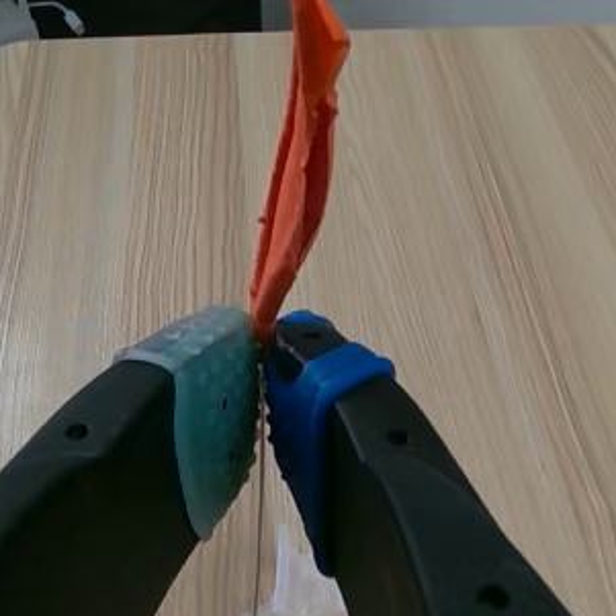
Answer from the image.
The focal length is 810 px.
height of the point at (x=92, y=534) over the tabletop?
321 mm
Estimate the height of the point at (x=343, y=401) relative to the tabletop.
318 mm
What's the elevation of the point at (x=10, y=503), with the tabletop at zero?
330 mm
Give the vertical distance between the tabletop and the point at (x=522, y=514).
0 mm
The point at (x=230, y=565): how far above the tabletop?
0 mm
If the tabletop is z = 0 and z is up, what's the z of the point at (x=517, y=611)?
337 mm
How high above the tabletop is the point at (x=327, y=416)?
315 mm
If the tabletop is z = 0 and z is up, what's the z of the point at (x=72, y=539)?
324 mm
